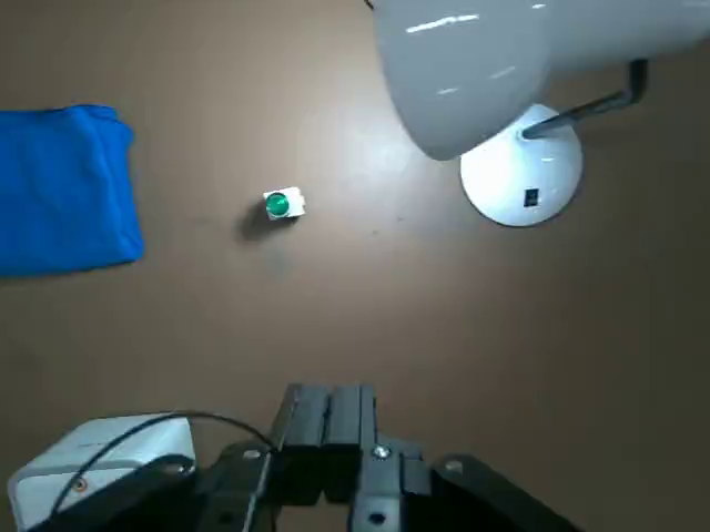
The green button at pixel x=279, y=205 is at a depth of 43.0 cm.
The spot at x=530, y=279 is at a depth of 51.9 cm.
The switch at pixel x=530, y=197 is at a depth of 48.5 cm.
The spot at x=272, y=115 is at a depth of 48.9 cm.
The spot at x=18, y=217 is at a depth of 47.9 cm.
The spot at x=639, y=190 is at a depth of 50.2 cm.
